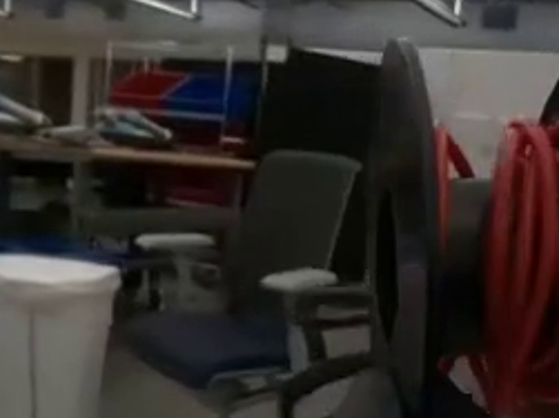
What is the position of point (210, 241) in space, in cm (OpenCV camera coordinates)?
(-23.9, 12.0, 258.9)

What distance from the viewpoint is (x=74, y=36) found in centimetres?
632.2

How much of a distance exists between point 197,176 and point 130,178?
16.34 inches

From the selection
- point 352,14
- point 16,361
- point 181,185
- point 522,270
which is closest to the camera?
point 522,270

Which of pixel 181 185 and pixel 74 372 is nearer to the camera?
pixel 74 372

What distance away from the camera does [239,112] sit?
5.26m

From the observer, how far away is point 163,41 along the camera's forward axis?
619.2cm

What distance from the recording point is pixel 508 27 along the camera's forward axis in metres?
5.38

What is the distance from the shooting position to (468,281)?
10.4 centimetres

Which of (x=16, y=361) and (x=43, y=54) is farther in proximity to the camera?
(x=43, y=54)

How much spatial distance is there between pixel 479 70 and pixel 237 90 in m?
1.71

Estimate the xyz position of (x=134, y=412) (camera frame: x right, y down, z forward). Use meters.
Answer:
(-0.575, 0.818, 2.879)

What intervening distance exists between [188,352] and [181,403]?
1.02 meters

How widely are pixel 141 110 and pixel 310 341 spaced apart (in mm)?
3657

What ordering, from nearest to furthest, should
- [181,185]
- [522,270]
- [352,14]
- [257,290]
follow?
[522,270], [257,290], [181,185], [352,14]

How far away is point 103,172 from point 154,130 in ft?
1.23

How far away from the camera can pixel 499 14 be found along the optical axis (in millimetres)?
5405

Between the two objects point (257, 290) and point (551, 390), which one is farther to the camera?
point (257, 290)

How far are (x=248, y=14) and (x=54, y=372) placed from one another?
419.9 centimetres

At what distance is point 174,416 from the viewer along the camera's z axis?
285.2 cm

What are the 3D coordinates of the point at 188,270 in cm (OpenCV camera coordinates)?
(-31.8, 22.2, 258.8)

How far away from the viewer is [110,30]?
6274 mm

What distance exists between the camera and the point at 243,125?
206.32 inches
